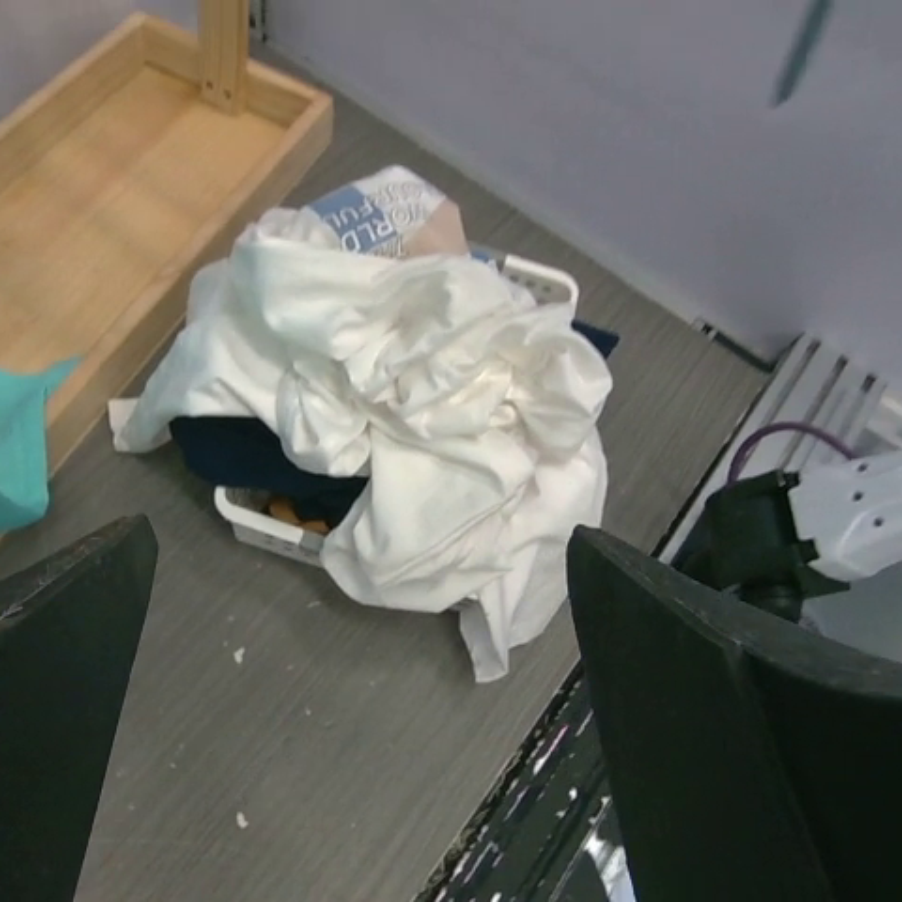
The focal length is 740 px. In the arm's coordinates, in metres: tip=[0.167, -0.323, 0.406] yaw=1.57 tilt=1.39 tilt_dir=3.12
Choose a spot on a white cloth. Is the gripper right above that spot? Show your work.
White cloth: pixel (421, 374)
Where the gripper would land: (306, 761)
Gap right in the image ≈ 0.052 m
Gap up in the image ≈ 0.186 m
Image right, in the arm's axes = (cos(yaw), sin(yaw)) = (cos(1.57), sin(1.57)) = (0.001, 1.000)
Image up, in the arm's axes = (-sin(yaw), cos(yaw)) = (-1.000, 0.001)
Move = gap right × image right + gap up × image up = 0.052 × (0.001, 1.000) + 0.186 × (-1.000, 0.001) = (-0.186, 0.052) m
New position = tip + move = (0.167, -0.323) + (-0.186, 0.052) = (-0.019, -0.271) m
Distance to move = √((-0.186)² + 0.052²) = 0.193 m
Lined up (within 0.02 m)? 0.193 ≥ 0.02, so no
